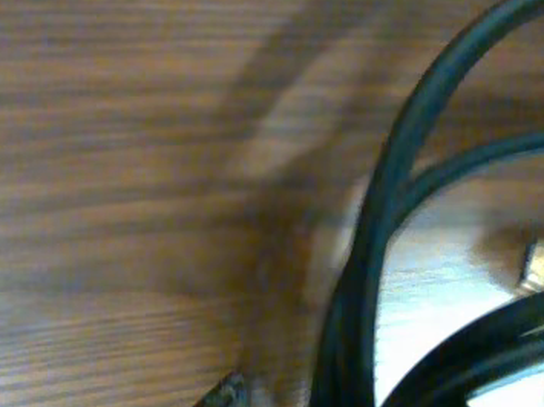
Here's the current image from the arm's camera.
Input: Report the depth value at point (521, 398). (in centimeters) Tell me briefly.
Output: Estimated at 11.5 cm.
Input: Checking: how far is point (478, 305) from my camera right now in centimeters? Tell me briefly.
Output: Depth: 10.7 cm.
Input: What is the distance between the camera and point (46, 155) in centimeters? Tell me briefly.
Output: 8.4 cm or so.
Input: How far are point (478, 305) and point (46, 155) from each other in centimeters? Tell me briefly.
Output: Estimated: 9.0 cm.
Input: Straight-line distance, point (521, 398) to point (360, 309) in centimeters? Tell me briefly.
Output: About 6.3 cm.
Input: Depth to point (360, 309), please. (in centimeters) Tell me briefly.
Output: 8.5 cm from the camera.
